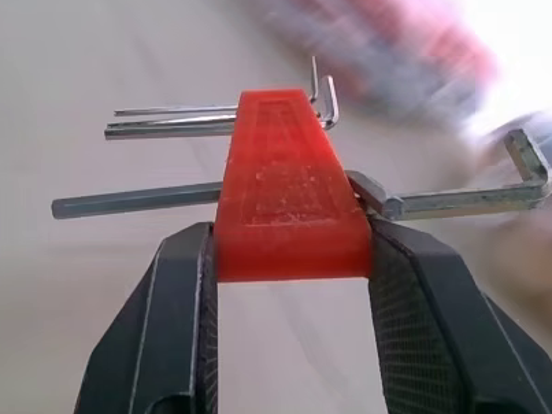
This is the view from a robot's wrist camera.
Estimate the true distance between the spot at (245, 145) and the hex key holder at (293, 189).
~1.9 cm

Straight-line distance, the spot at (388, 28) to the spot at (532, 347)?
~39.0 cm

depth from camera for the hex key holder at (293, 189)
~10.4 cm

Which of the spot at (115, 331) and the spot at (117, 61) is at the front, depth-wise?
the spot at (115, 331)

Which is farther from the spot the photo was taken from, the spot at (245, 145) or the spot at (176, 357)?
the spot at (245, 145)

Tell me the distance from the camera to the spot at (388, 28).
~42.2 cm

